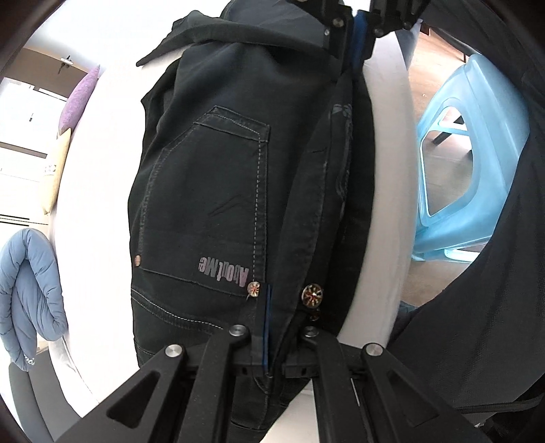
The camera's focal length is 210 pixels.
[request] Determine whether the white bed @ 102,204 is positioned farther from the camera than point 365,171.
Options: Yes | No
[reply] Yes
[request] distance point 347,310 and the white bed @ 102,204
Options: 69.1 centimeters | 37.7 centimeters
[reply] 37.7 centimeters
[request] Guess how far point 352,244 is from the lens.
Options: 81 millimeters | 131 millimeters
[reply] 131 millimeters
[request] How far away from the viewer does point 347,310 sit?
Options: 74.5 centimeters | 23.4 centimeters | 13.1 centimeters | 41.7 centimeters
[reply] 13.1 centimeters
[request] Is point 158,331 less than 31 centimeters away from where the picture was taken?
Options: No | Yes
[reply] Yes
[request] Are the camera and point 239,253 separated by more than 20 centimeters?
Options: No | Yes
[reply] No
